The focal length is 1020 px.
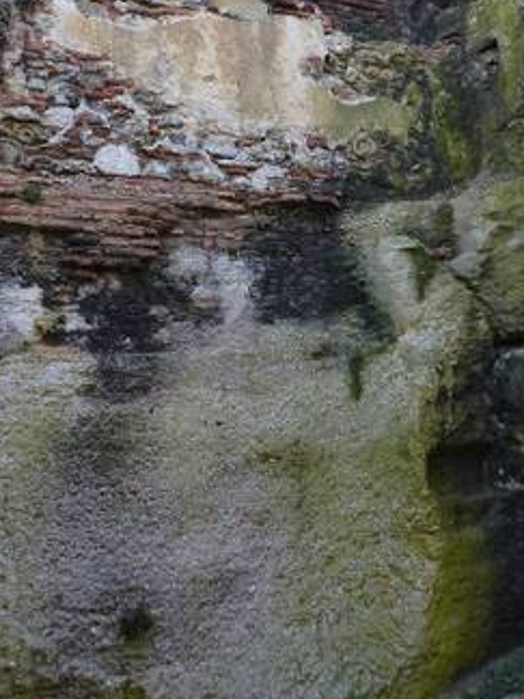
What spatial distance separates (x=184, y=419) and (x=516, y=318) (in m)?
1.41

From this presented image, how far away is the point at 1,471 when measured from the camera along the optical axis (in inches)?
148

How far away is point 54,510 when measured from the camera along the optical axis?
12.4 feet

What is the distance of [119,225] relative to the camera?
13.8 feet

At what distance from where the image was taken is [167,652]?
376 centimetres

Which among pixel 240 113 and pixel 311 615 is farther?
pixel 240 113

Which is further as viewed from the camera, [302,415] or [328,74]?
[328,74]

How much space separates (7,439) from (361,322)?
4.88 ft

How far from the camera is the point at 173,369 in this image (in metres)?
4.09

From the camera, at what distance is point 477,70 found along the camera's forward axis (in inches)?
192

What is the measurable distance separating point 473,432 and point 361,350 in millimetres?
562

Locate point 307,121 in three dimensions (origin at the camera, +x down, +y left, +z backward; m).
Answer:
(-1.06, -0.21, -4.69)

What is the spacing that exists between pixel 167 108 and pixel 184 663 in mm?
2268

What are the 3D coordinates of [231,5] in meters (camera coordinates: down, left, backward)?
(-1.63, 0.15, -4.72)

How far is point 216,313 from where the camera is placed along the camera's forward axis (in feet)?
13.9

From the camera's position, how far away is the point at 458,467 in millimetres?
4144

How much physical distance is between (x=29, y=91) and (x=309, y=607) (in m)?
2.37

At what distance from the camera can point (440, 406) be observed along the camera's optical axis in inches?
163

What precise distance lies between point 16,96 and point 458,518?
2490 mm

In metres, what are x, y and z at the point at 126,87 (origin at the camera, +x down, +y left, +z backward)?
(-1.14, 0.60, -4.42)
